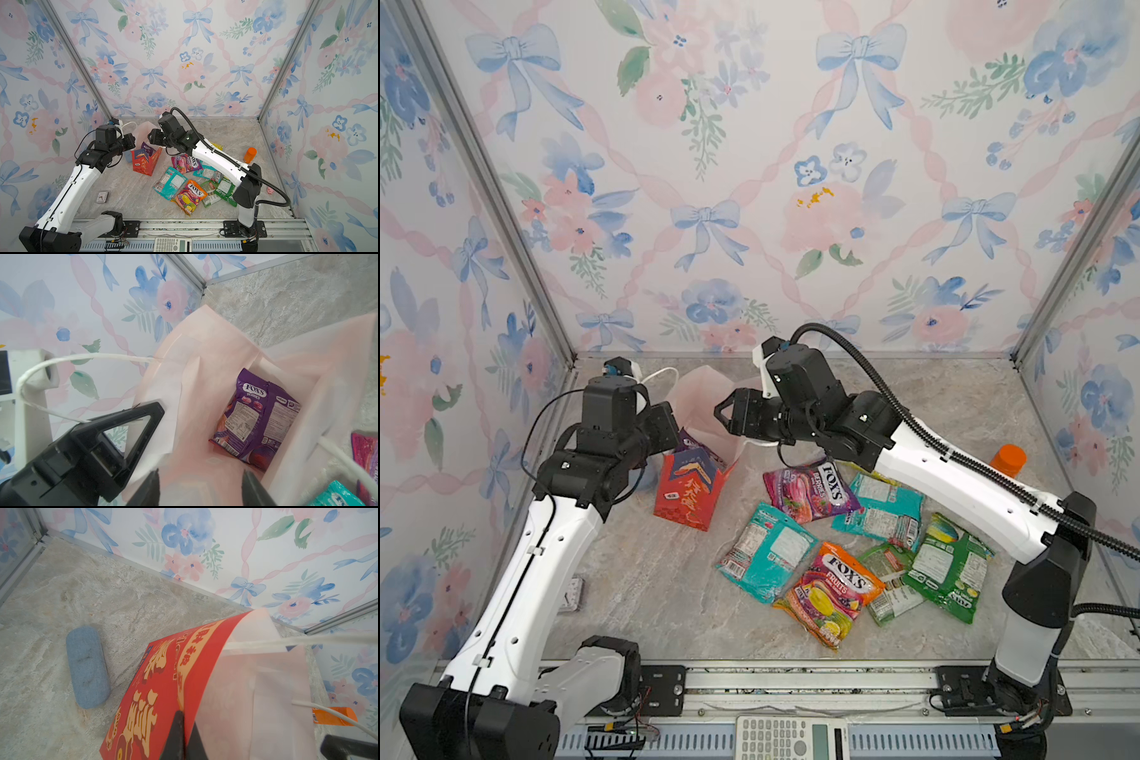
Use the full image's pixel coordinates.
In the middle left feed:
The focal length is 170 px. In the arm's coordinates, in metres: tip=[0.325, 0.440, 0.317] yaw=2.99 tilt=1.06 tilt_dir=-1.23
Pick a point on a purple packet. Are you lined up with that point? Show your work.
Purple packet: pixel (255, 416)
Going straight down, the gripper lands at: (306, 467)
Gap right in the picture ≈ -0.020 m
Gap up in the picture ≈ 0.063 m
Picture right, in the arm's axes = (cos(yaw), sin(yaw)) = (cos(2.99), sin(2.99)) = (-0.989, 0.151)
Picture up, in the arm's axes = (-sin(yaw), cos(yaw)) = (-0.151, -0.989)
Move = gap right · picture right + gap up · picture up = -0.020 · (-0.989, 0.151) + 0.063 · (-0.151, -0.989) = (0.010, -0.065) m
Goal = tip + move = (0.325, 0.440) + (0.010, -0.065) = (0.335, 0.375) m
Distance to move = √(0.010² + (-0.065)²) = 0.066 m
Lined up (within 0.02 m)? 0.066 ≥ 0.02, so no
